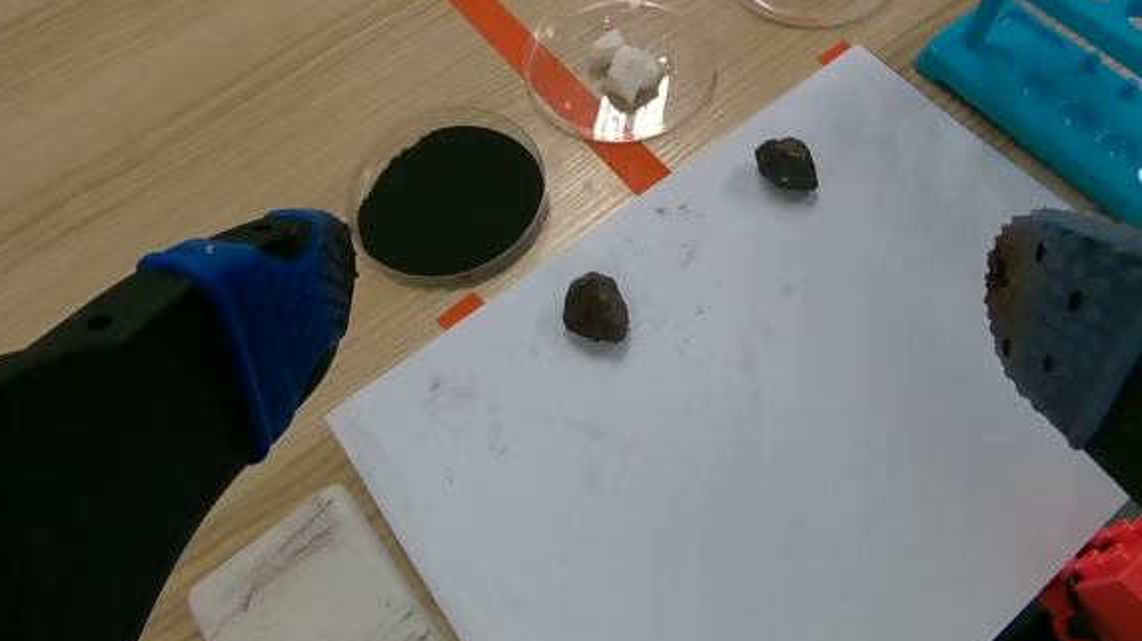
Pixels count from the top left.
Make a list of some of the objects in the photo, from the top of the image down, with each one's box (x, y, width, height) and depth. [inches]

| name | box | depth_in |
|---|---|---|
| white chunk | [589, 28, 38, 46] | 14.8 |
| white chunk | [603, 46, 58, 58] | 14.4 |
| petri dish | [347, 108, 200, 178] | 13.8 |
| dark rock | [755, 138, 64, 54] | 13.1 |
| dark rock | [563, 272, 66, 71] | 12.0 |

